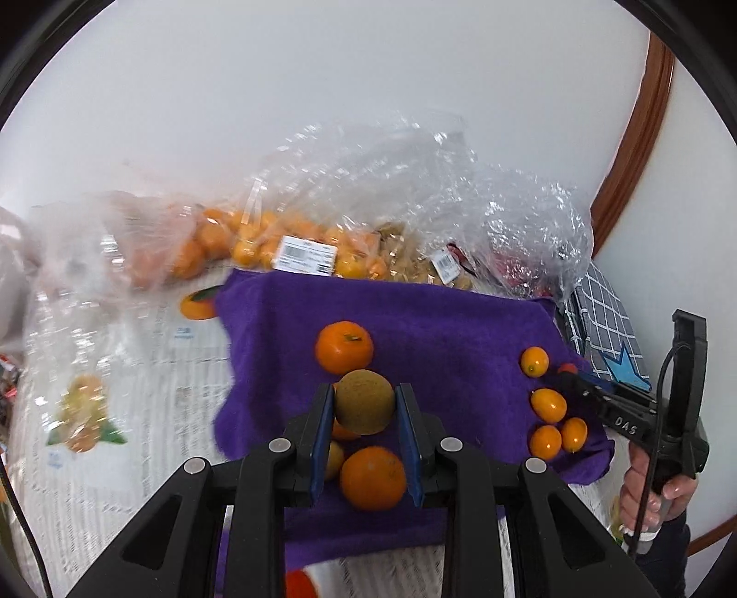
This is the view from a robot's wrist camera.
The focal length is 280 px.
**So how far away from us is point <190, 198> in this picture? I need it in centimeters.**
27.0 centimeters

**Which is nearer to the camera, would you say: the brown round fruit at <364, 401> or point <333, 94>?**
The brown round fruit at <364, 401>

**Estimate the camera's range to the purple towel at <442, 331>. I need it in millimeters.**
280 millimeters

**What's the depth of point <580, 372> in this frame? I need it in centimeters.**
22.0 centimeters

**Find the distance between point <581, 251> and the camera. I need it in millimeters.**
290 millimeters

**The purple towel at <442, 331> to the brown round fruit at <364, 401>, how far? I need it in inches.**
7.5 inches

